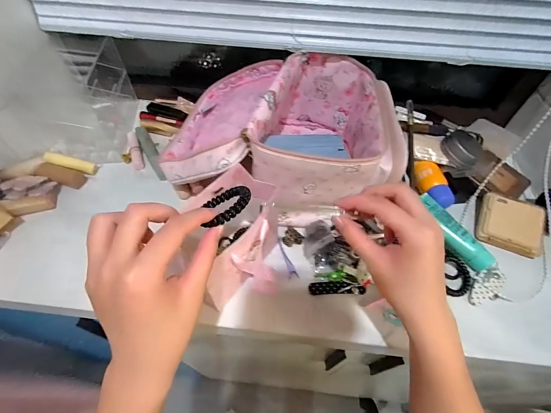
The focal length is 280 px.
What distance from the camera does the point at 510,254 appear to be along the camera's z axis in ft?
1.239

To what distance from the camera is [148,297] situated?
0.166 metres

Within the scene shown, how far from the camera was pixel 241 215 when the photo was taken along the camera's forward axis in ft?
1.113

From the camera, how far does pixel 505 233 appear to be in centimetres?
38.6

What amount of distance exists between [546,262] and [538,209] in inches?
2.92

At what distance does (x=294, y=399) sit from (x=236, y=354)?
11.95 inches

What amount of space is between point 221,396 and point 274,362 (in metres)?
0.250

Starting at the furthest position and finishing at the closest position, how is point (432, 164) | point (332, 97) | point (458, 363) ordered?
point (332, 97), point (432, 164), point (458, 363)

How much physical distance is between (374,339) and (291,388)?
107.4 centimetres

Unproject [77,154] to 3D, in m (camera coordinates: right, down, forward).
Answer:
(-0.345, -0.091, 0.483)

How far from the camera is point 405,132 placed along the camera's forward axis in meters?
0.439

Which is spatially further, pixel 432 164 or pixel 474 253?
pixel 432 164

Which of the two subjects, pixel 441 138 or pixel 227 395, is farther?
pixel 227 395

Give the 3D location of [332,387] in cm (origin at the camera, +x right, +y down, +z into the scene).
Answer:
(23.7, 75.7, 115.8)

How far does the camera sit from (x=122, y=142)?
501 mm

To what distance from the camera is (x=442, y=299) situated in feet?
0.757

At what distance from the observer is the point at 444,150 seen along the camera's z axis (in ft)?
1.417

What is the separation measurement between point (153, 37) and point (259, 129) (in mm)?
274

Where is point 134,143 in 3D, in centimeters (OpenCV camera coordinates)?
(-24.7, -11.1, 48.6)

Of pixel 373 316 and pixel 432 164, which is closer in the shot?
pixel 373 316

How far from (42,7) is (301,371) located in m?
1.370

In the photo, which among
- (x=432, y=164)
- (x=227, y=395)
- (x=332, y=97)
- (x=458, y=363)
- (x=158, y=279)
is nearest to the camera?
(x=158, y=279)

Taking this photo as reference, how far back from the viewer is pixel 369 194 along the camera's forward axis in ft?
0.815
